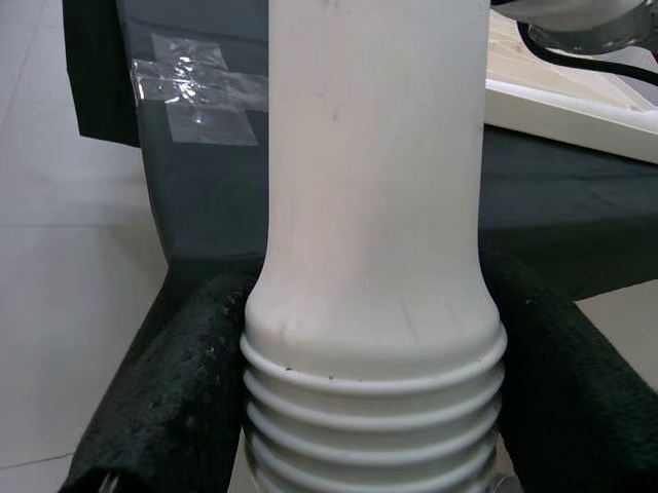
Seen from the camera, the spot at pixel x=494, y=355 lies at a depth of 6 centimeters.
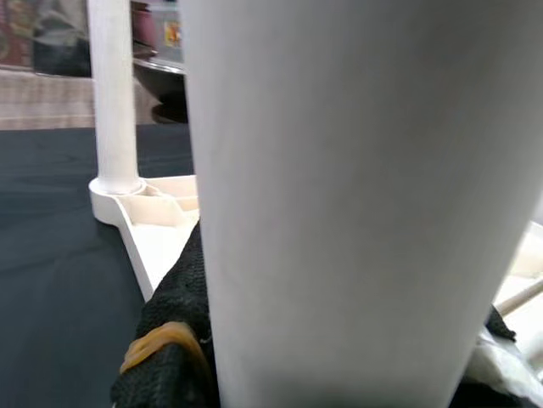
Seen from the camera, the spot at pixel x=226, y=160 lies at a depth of 6 centimeters.
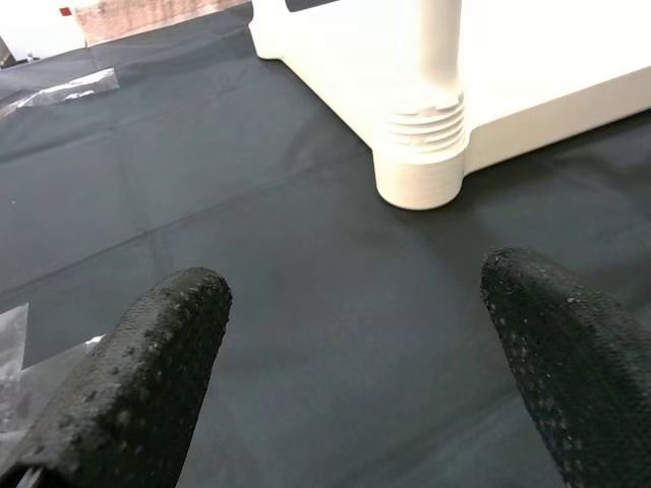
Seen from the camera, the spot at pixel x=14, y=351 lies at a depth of 22 centimeters.
